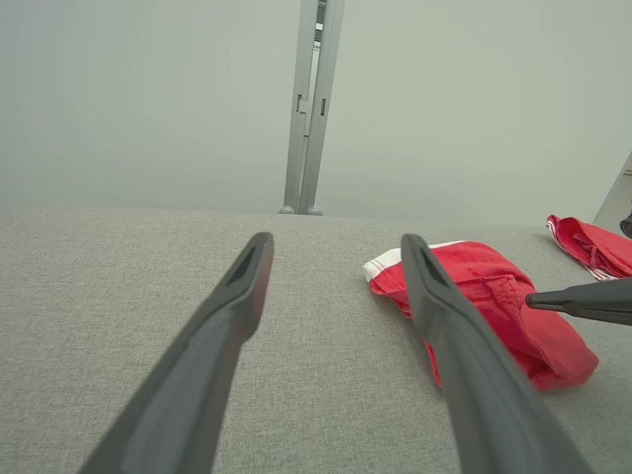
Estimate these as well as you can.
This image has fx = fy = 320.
Which of the two, point (484, 340) or point (176, 243), is further from the camera? -> point (176, 243)
I wonder if point (332, 367) is further away from the camera than point (376, 133). Answer yes or no. -> no
Pick the nearer of point (401, 319) and point (228, 168). -> point (401, 319)
how far point (368, 68) from point (376, 133)
I need it in cm. -> 14.2 cm
